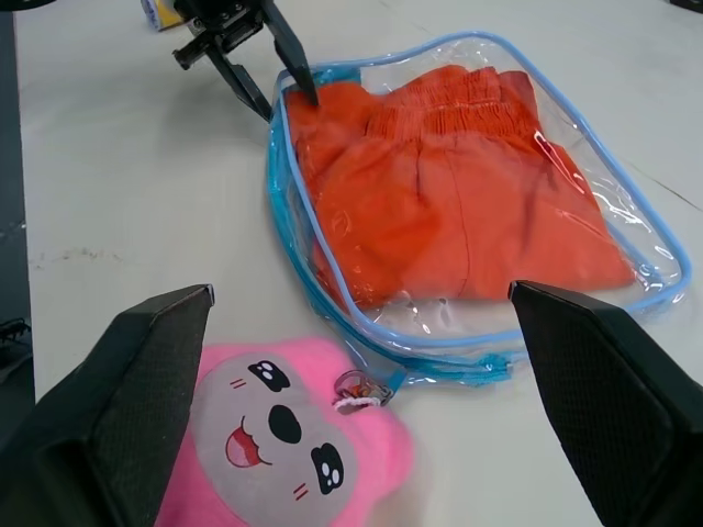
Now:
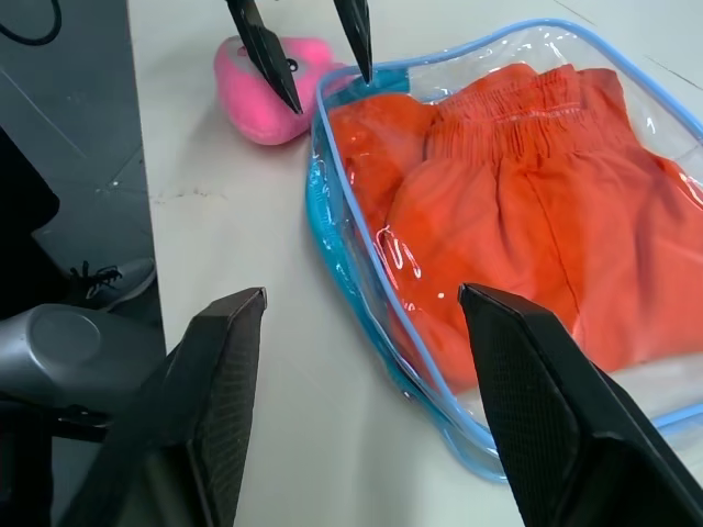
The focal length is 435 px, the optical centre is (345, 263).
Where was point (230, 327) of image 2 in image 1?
on the gripper
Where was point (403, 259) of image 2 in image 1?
moved
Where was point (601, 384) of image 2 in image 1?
on the gripper
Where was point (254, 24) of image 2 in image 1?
moved
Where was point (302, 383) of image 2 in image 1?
hidden
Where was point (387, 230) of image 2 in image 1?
moved
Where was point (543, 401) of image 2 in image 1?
on the gripper
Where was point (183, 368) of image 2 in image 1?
on the gripper
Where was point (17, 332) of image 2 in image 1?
out of view
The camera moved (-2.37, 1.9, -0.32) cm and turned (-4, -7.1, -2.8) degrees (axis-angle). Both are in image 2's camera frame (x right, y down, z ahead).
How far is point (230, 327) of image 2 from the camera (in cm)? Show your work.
Same point in image 1: it moves with the camera, so can't triangulate
Depth: about 7.3 cm
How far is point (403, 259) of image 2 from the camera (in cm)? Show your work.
Same point in image 1: it moved, so can't triangulate
Depth: about 20.2 cm
